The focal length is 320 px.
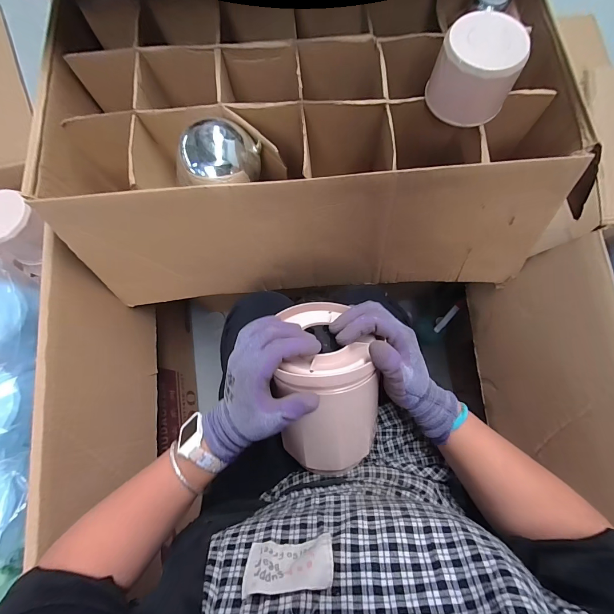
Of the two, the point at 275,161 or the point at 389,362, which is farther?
the point at 275,161

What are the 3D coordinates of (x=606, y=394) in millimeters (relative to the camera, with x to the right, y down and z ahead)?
(383, 112, 393)

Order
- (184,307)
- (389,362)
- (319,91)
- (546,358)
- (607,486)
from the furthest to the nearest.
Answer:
(184,307) > (319,91) > (546,358) > (607,486) > (389,362)

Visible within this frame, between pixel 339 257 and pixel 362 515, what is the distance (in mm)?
351

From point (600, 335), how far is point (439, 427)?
25.9 centimetres

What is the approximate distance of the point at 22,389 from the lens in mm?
431

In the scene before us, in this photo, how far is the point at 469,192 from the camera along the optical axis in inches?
15.90

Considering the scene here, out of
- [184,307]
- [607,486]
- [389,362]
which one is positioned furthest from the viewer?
[184,307]

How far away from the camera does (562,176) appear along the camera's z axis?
1.230 feet

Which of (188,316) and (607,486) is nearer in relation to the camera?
(607,486)

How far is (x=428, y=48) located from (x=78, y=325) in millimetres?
639

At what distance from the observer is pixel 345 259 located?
0.509m

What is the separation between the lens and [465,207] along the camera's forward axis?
42.6 centimetres

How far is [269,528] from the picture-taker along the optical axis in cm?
25.4

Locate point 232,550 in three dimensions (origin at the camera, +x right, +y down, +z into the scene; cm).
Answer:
(-5.6, 18.6, 23.9)

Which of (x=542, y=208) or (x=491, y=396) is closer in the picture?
(x=542, y=208)

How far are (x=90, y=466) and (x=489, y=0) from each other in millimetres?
869

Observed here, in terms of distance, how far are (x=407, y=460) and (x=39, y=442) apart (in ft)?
1.489

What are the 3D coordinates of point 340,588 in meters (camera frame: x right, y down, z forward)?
(0.023, 0.189, 0.208)

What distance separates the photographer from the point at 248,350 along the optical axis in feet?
1.057

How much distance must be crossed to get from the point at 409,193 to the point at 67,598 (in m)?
0.540

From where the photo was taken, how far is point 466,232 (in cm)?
46.1

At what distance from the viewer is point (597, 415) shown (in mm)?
398
